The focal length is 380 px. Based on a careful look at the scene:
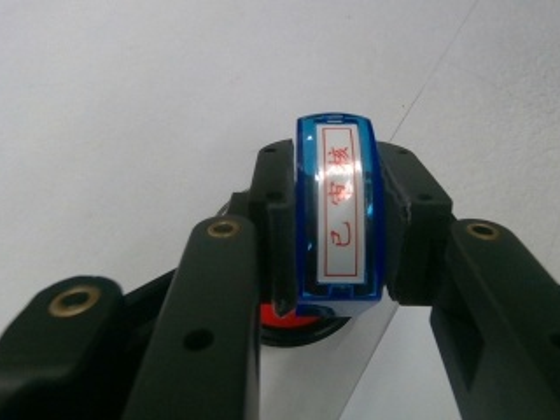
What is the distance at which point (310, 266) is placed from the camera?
98 mm

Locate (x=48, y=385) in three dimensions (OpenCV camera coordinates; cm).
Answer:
(-2.8, 2.1, 4.7)

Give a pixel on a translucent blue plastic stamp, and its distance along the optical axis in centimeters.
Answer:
[338,217], 9.7 centimeters

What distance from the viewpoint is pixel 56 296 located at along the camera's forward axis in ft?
0.210

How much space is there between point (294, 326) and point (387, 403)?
0.047m

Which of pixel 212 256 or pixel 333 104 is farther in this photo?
pixel 333 104

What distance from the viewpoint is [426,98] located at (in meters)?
0.200

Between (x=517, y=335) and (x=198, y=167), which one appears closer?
(x=517, y=335)

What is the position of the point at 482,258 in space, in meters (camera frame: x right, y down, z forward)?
(0.038, 0.009, 0.068)

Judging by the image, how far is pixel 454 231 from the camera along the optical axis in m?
0.077

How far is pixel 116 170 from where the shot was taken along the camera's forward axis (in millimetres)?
179

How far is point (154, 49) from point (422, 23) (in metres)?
0.156

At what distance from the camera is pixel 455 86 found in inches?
8.06

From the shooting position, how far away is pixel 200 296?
0.062 metres

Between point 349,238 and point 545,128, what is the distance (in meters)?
0.169

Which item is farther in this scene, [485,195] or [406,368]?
[485,195]

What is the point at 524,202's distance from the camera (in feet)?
0.584

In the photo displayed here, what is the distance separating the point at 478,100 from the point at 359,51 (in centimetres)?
7.2
